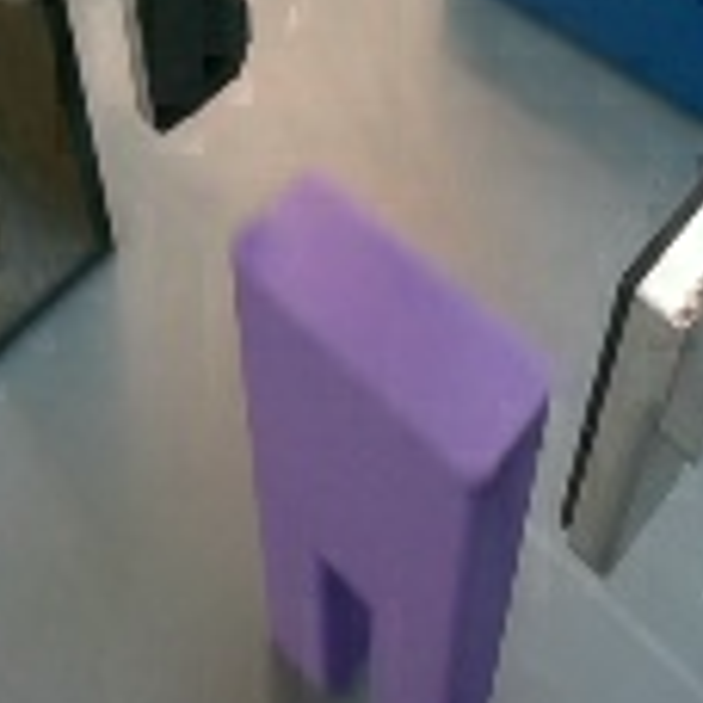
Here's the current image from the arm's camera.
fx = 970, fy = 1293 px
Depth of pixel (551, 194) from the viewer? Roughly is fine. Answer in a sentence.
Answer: I'd say 0.31 metres.
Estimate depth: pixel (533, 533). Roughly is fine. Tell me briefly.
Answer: Maybe 0.25 metres.
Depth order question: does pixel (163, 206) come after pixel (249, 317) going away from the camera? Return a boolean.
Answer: True
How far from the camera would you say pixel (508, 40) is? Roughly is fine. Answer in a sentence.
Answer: I'd estimate 0.35 metres.
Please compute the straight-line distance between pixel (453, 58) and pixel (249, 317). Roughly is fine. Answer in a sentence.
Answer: I get 0.20 metres.
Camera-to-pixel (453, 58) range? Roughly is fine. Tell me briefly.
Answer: 0.34 metres from the camera.
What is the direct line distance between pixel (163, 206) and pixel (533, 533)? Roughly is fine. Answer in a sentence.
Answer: They're about 0.14 metres apart.
